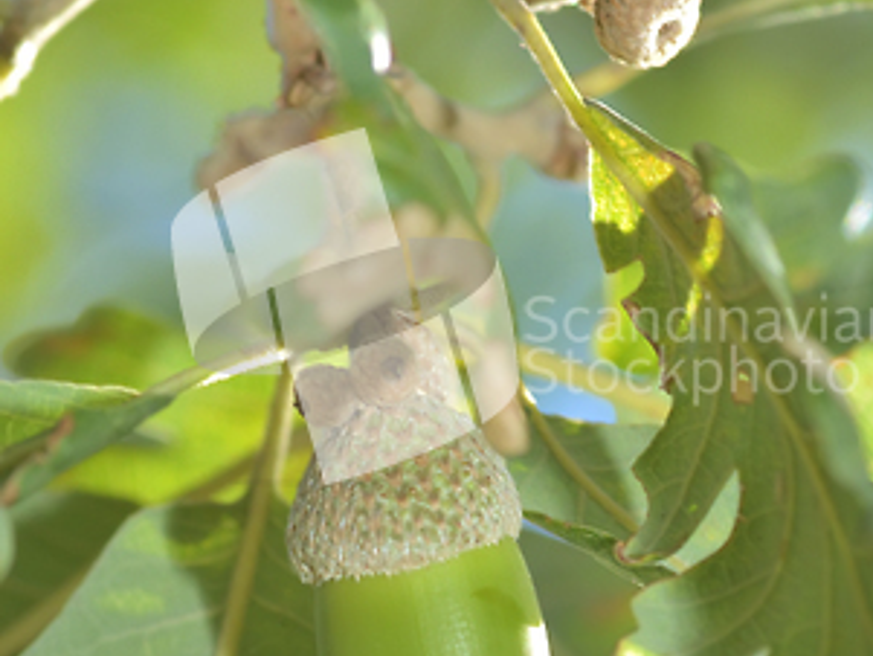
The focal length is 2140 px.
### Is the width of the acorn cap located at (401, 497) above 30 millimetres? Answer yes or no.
no

